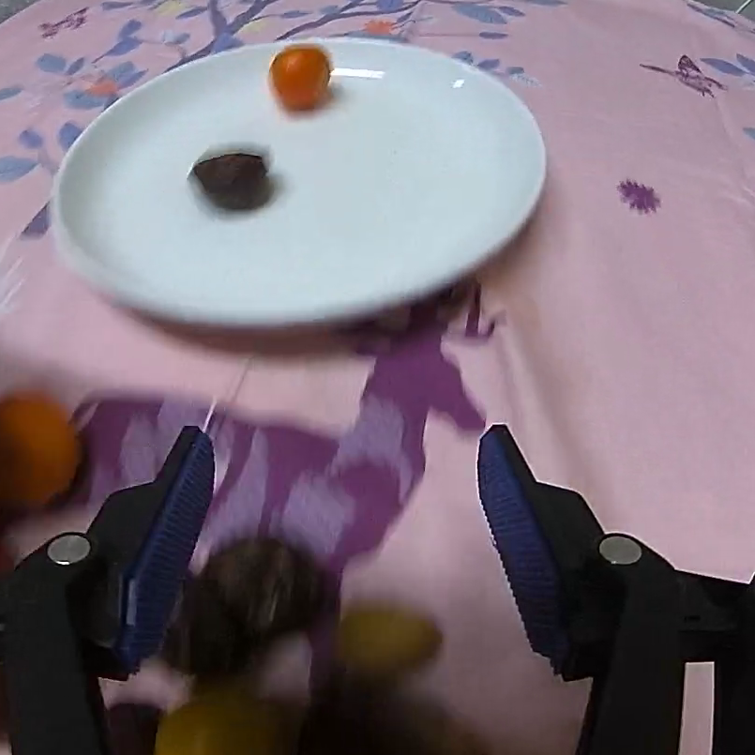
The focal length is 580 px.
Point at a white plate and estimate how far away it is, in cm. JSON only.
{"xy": [392, 207], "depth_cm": 28.6}
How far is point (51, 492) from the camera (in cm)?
18.0
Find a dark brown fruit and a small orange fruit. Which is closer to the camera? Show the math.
Dark brown fruit: at (233, 179), depth ~ 27.8 cm
Small orange fruit: at (301, 78), depth ~ 33.5 cm
Comparison: 27.8 < 33.5
Answer: dark brown fruit
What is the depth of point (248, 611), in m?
0.146
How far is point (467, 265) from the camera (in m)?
0.214
